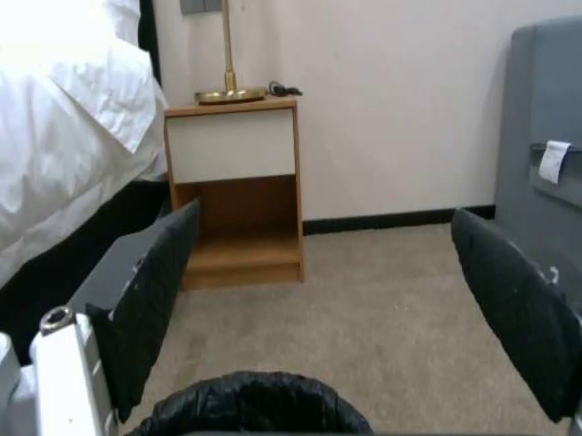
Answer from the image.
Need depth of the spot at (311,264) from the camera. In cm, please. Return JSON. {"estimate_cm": 116.4}
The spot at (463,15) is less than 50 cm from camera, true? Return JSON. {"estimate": false}
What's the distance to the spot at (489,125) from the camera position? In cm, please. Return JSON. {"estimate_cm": 128.7}
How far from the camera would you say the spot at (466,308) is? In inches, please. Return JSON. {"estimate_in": 35.5}
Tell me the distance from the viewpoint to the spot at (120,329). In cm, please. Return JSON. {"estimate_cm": 8.9}
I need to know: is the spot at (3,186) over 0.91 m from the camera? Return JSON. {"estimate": false}
